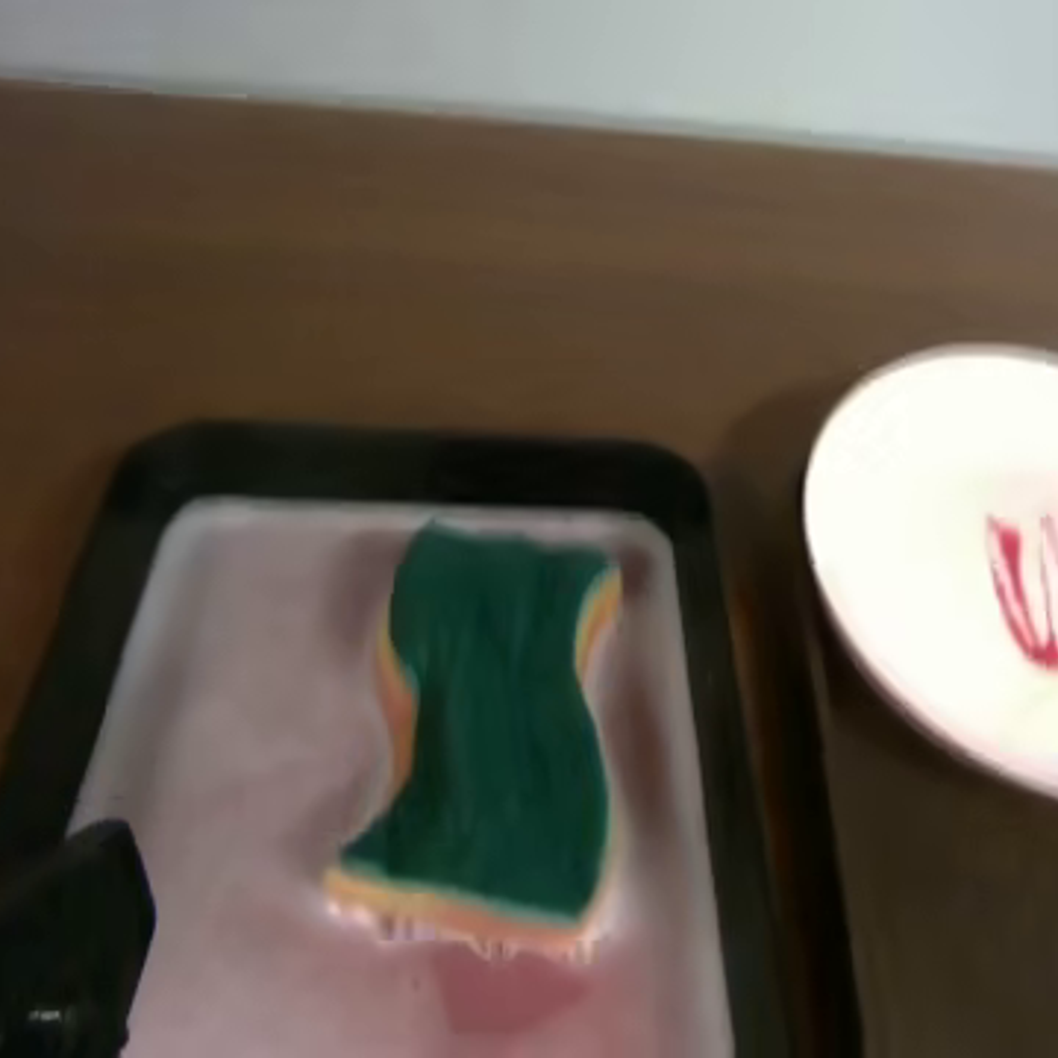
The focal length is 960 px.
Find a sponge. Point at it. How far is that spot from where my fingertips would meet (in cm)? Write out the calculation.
Where the fingertips would meet: at (616, 869), depth ≈ 9.5 cm
Sponge: at (492, 733), depth ≈ 25.9 cm
Ahead = object depth - fingertip depth = 25.9 - 9.5 = 16.4 cm
Right of the fingertips ≈ -3.5 cm
Down from the fingertips ≈ 2.1 cm
Distance = sqrt(ahead^2 + right^2 + down^2) = sqrt(16.4^2 + (-3.5)^2 + 2.1^2) = 16.9 cm
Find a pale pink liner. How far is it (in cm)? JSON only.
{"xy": [227, 733], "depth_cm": 27.9}
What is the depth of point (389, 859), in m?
0.238
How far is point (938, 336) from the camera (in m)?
0.463
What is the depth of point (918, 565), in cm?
34.5
